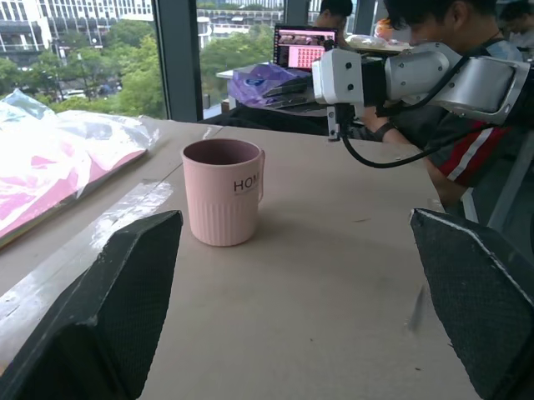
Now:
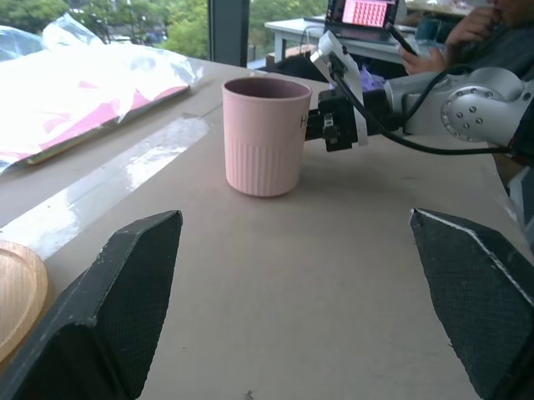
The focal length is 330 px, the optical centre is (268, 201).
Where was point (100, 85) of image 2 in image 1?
[55, 159]
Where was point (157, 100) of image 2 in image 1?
[115, 169]
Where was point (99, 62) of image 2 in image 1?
[53, 134]
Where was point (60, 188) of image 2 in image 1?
[20, 277]
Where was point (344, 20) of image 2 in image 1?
[290, 65]
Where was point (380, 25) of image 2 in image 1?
hidden
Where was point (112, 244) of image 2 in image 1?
on the gripper
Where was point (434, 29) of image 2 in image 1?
hidden
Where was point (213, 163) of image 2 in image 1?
hidden
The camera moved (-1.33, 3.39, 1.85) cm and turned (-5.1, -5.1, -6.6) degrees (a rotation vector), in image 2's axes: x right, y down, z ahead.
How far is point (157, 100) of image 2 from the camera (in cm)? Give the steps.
Match in image 1: (115, 169)
Lens distortion: small
With the camera's turn undone = (115, 169) rotated by (5.1, 5.1, 6.6) degrees = (154, 125)
Parallax in y = 125 - 100 = 25 px
Pixels from centre = 125 - 201 = -76 px
Depth = (focal length * move down - pixels from centre * move ahead) / parallax = (330 * 3.39 - (-76) * 1.85) / 25 = (1118.7 - (-140.6)) / 25 = 1259.3 / 25 = 50.4 cm
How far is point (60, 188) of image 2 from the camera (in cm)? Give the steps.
Match in image 1: (20, 277)
Lens distortion: too large to triangulate
Estimated depth: about 32.1 cm
